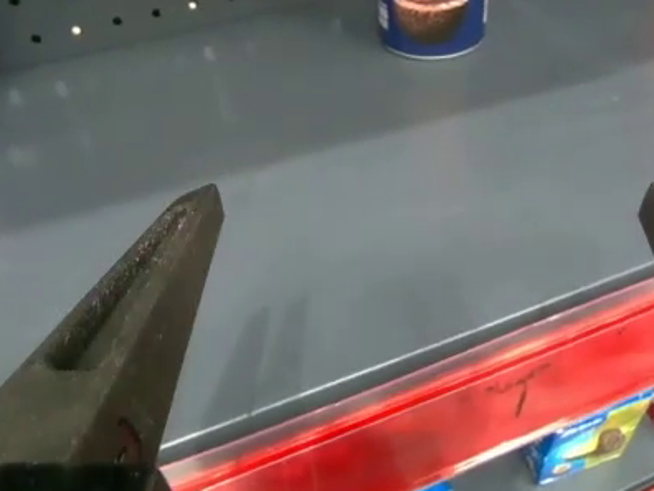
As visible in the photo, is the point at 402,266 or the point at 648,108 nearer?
the point at 402,266

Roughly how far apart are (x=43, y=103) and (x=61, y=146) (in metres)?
0.050

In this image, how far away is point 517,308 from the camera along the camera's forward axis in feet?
0.641

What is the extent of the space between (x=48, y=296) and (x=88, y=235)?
1.28 inches

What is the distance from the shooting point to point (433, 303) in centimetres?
20.2

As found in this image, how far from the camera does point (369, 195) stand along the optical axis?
0.802 ft

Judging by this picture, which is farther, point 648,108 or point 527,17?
point 527,17

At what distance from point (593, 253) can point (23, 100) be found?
1.050 feet

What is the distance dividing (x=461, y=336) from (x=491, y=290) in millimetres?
24

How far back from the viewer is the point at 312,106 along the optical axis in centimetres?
29.6

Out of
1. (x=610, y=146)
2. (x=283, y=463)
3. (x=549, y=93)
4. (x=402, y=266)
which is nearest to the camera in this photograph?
(x=283, y=463)

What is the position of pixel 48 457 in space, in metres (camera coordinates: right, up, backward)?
(-0.033, -0.025, -0.070)

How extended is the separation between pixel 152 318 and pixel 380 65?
0.849 feet

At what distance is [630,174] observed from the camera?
0.233m

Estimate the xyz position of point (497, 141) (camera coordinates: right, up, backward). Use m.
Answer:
(0.083, 0.050, -0.259)

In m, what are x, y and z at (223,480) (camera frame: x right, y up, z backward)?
(-0.031, -0.072, -0.175)

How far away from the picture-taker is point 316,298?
0.691ft

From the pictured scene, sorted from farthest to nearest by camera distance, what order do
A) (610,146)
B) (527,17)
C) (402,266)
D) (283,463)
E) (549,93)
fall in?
(527,17)
(549,93)
(610,146)
(402,266)
(283,463)

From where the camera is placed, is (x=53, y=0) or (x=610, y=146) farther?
(x=53, y=0)

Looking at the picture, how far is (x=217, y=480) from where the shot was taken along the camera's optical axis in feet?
0.572

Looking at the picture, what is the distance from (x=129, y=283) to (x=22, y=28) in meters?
0.322

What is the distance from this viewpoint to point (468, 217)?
0.748 feet

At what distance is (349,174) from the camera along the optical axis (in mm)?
256
